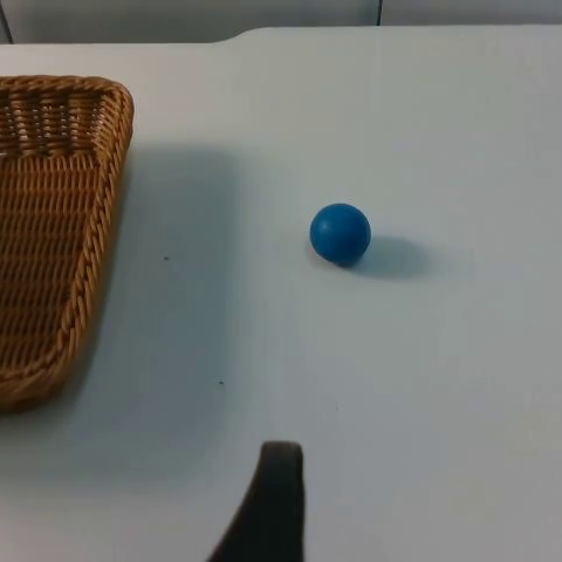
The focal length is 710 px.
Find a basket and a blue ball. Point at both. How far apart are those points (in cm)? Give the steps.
Basket: at (5, 166), depth ≈ 59.8 cm
Blue ball: at (340, 227), depth ≈ 50.0 cm
Gap in the image plane ≈ 27.5 cm
Depth gap = 59.8 - 50.0 = 9.8 cm
Straight-line distance = √(gap in the image plane² + depth gap²) = √(27.5² + 9.8²) = 29.2 cm
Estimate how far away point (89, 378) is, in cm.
47.0
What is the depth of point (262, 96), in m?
0.673
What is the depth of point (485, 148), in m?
0.610
